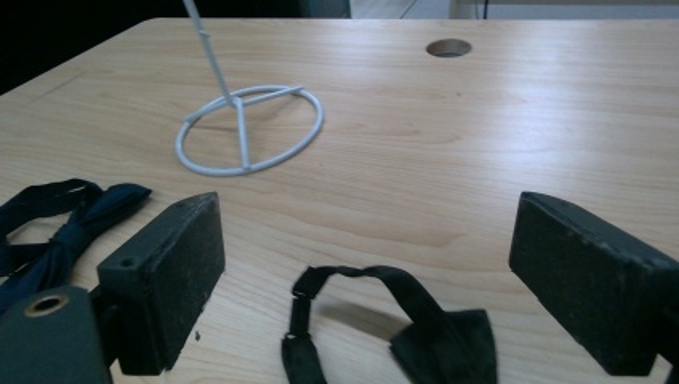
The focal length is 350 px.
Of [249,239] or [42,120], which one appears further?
[42,120]

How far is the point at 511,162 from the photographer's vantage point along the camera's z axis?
24.7 cm

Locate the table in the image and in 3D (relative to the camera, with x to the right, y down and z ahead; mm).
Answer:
(495,160), at (113, -22, 251)

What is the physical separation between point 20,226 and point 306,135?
23.1cm

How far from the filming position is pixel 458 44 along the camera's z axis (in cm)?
39.1

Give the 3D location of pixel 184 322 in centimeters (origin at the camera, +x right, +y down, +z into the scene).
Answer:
(-3.3, 2.8, 7.3)

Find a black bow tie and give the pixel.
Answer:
[417,336]

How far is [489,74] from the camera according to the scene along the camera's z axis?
335 millimetres

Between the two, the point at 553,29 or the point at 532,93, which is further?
the point at 553,29

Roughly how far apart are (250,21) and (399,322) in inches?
20.65

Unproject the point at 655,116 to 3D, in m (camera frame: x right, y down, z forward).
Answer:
(0.240, -0.057, 0.262)

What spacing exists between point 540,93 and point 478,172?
0.119 metres

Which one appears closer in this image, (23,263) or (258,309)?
(258,309)

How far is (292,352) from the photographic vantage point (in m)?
0.169

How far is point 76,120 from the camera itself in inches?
15.09

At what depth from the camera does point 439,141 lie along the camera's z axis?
0.897 ft

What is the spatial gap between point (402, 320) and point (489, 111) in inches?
7.92

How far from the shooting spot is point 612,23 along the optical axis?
377mm

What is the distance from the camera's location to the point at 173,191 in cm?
27.4
